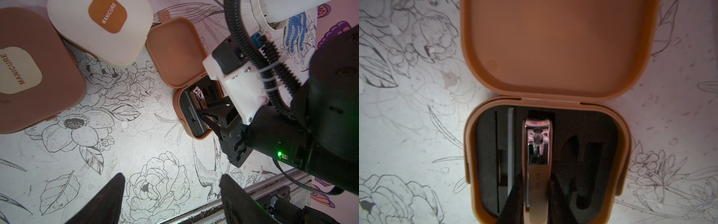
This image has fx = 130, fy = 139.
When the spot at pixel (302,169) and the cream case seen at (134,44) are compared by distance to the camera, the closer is the spot at pixel (302,169).
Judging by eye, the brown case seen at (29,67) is 14 cm from the camera.
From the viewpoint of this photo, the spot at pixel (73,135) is 18 cm away.
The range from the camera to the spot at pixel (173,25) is 23 cm.
